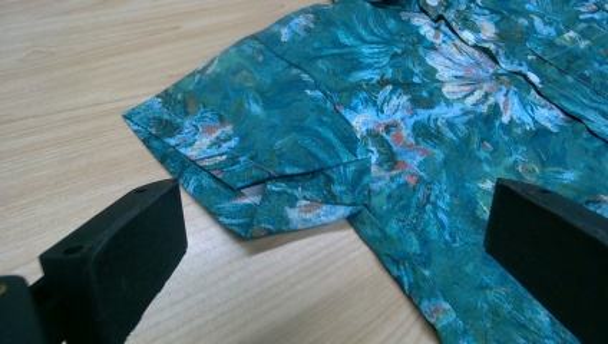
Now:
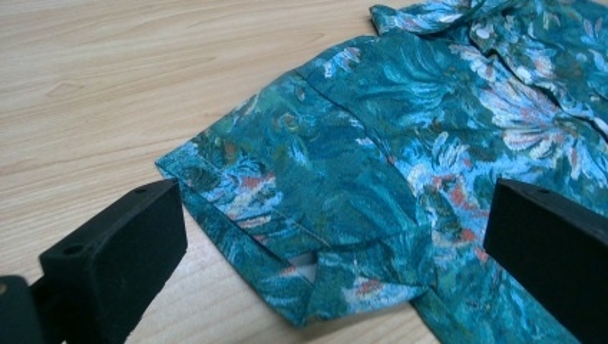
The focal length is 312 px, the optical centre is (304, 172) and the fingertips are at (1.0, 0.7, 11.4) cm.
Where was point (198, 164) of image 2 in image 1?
[162, 115]
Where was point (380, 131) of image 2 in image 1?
[330, 85]
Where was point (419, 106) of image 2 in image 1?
[368, 65]
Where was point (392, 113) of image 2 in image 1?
[341, 70]
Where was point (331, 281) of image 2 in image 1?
[276, 202]
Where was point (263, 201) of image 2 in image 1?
[220, 144]
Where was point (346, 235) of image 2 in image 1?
[291, 167]
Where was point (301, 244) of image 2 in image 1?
[252, 175]
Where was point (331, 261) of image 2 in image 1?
[277, 187]
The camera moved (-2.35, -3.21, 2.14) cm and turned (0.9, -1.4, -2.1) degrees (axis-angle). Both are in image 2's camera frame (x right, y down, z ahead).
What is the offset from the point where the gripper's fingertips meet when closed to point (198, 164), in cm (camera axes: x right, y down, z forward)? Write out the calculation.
Match in image 1: (162, 115)
Lens distortion: small
Without the rotation = (162, 115) rotated by (-0.9, 1.4, 2.1) degrees = (174, 116)
Parallax in y = 116 - 164 = -48 px
Pixels from centre = 116 - 172 = -56 px
Depth = (focal length · move down - pixels from centre · move ahead) / parallax = (312 · (-3.21) - (-56) · 2.14) / (-48) = (-1001.52 - (-119.84)) / (-48) = -881.68 / (-48) = 18.4 cm
Right of the camera = (x - centre x) · depth / focal length = (198 - 304) · 18.4 / 312 = -6.3 cm
Down from the camera = (y - centre y) · depth / focal length = (164 - 172) · 18.4 / 312 = -0.5 cm
Offset = (right, down, depth) - fingertips = (-6.3, -0.5, 18.4) - (1.0, 0.7, 11.4) = (-7.3, -1.2, 7.0) cm
Between the fingers? no
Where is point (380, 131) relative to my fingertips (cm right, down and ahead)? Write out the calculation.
Match in image 1: (330, 85)
Lens distortion: small
Without the rotation = (330, 85) rotated by (-0.9, 1.4, 2.1) degrees = (341, 91)
Parallax in y = 91 - 131 = -40 px
Pixels from centre = 91 - 172 = -81 px
Depth = (focal length · move down - pixels from centre · move ahead) / parallax = (312 · (-3.21) - (-81) · 2.14) / (-40) = (-1001.52 - (-173.34)) / (-40) = -828.18 / (-40) = 20.7 cm
Right of the camera = (x - centre x) · depth / focal length = (380 - 304) · 20.7 / 312 = 5.0 cm
Down from the camera = (y - centre y) · depth / focal length = (131 - 172) · 20.7 / 312 = -2.7 cm
Offset = (right, down, depth) - fingertips = (5.0, -2.7, 20.7) - (1.0, 0.7, 11.4) = (4.0, -3.4, 9.3) cm
Between the fingers? no
